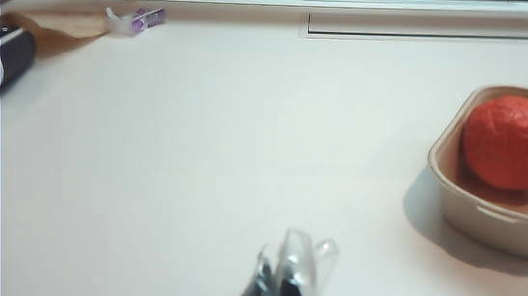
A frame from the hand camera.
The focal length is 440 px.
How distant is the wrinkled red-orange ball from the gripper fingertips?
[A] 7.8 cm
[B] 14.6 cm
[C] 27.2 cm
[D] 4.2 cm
[C] 27.2 cm
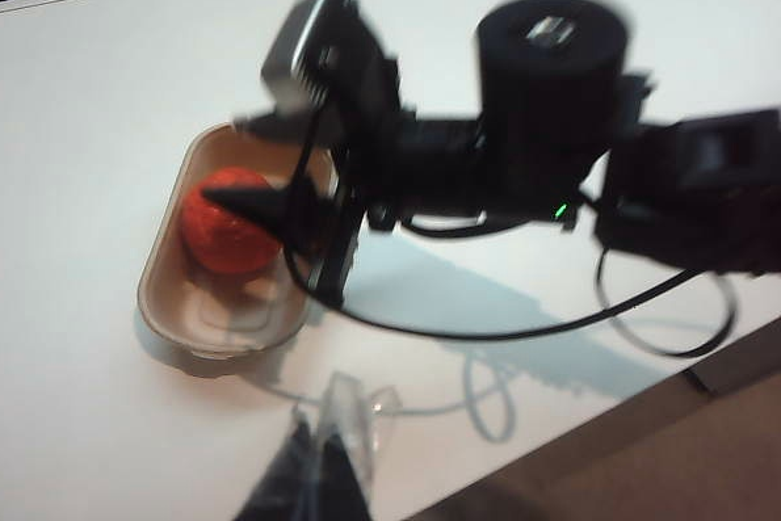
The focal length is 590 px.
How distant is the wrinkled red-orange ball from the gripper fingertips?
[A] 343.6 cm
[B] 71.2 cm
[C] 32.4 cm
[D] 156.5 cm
[C] 32.4 cm
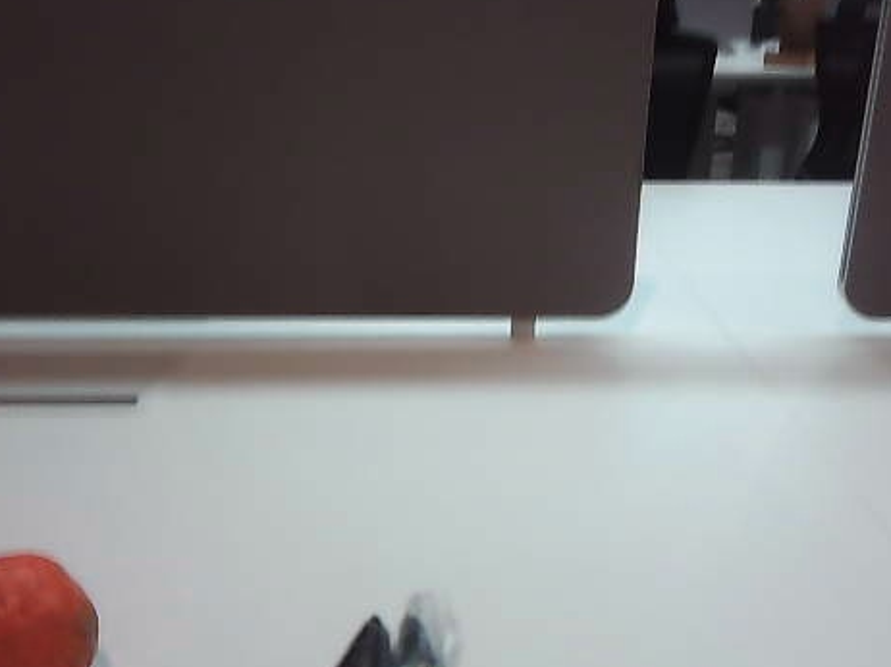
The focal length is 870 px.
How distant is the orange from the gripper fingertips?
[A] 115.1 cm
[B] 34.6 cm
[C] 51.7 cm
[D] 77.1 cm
[B] 34.6 cm
